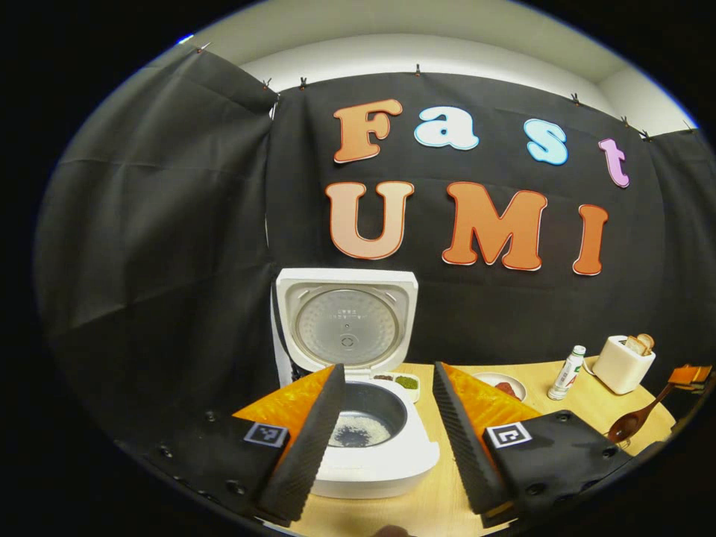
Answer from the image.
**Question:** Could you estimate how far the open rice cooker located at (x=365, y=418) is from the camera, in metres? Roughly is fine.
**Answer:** It's 0.44 m away.

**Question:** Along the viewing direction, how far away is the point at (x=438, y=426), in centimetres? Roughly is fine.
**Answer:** Depth: 41 cm.

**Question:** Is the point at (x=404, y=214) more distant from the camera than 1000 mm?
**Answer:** no

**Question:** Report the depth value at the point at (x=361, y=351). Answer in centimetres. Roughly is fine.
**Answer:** Roughly 44 cm.

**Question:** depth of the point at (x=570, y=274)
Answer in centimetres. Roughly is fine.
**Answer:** Roughly 60 cm.

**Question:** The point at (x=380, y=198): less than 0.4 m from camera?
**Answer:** no

